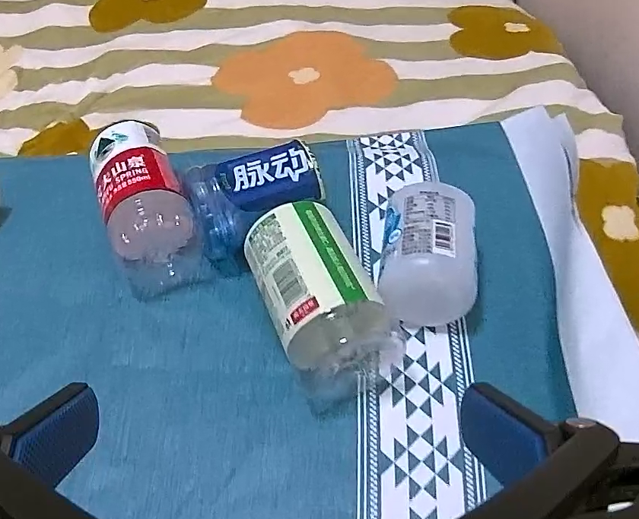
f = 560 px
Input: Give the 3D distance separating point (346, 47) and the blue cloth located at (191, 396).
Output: 75.6 cm.
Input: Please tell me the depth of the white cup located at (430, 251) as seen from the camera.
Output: 31.8 cm.
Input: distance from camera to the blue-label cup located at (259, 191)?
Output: 35.9 cm.
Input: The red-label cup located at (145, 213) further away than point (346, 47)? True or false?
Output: False.
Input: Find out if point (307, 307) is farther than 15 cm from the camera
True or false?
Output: True.
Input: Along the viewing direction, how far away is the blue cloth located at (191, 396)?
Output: 32.5 cm.
